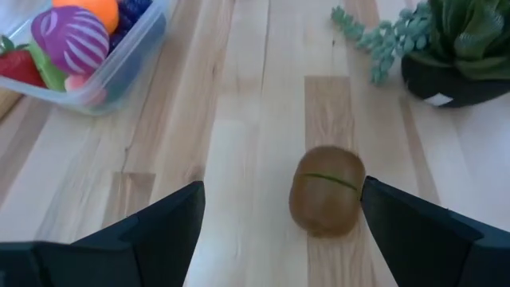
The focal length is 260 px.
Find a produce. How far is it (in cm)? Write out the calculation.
Position in the image: (69, 34)
Opposite edges: (49, 57), (96, 17)
Size in pixels = √((96 − 49)² + (57 − 17)²) = 62 px
Real size ≈ 4.7 cm
Distance from the camera = focal length × real size / size in pixels = 260 × 4.7 / 62 = 19.7 cm
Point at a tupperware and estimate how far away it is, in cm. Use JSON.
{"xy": [114, 79], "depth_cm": 23.9}
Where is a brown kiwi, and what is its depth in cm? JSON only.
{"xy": [324, 203], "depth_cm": 16.3}
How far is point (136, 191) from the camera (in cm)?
22.2
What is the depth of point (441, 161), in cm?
21.7
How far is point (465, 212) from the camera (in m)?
0.20
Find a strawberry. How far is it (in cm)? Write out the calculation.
Position in the image: (18, 68)
Opposite edges: (18, 80), (27, 50)
Size in pixels = √((27 − 18)² + (80 − 50)²) = 31 px
Real size ≈ 2.9 cm
Distance from the camera = focal length × real size / size in pixels = 260 × 2.9 / 31 = 24.3 cm
